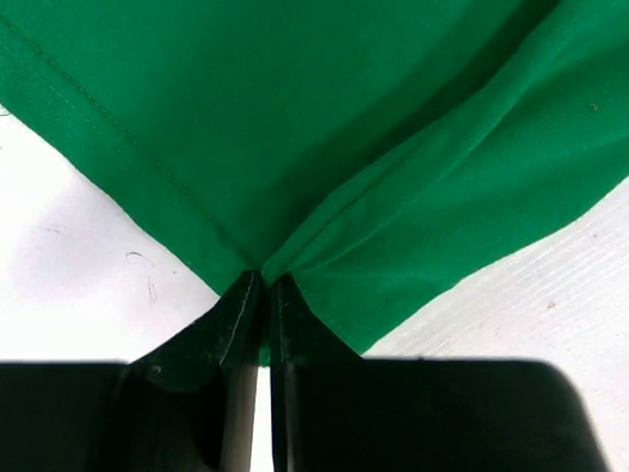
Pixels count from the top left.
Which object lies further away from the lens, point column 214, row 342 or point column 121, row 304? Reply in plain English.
It would be point column 121, row 304.

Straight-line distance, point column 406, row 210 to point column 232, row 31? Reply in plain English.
About 7.6cm, straight-line.

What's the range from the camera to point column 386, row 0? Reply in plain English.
I'd say 12.6cm.

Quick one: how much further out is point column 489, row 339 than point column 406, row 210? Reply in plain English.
Something like 4.1cm.

